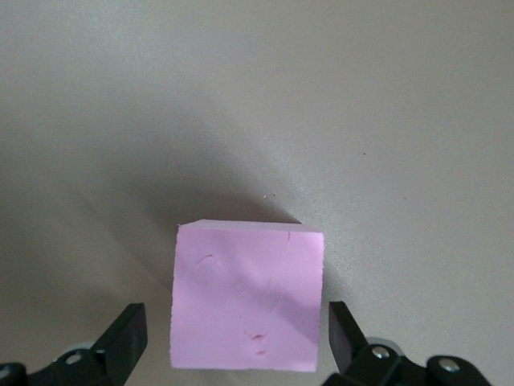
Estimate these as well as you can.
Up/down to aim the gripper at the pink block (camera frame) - up
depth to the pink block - 131 millimeters
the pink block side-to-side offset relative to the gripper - right 7 millimeters
